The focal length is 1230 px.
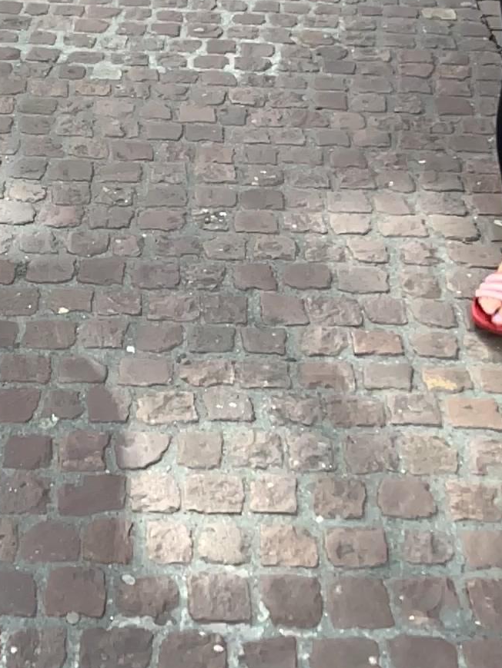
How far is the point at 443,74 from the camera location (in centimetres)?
328

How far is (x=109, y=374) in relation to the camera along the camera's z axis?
2.20 metres

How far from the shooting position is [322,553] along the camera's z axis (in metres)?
1.92

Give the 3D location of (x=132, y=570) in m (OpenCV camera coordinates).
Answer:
(-0.18, 0.35, 1.86)

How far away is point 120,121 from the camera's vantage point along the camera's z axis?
296 cm

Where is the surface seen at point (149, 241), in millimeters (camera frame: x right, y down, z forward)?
(-212, -192, 2554)

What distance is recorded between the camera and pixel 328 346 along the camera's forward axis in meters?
2.32

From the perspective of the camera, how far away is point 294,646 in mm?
1778

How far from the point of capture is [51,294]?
238 cm

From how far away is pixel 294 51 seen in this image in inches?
131

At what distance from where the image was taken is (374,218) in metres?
2.68

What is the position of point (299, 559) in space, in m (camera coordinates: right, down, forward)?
(0.07, 0.34, 1.90)
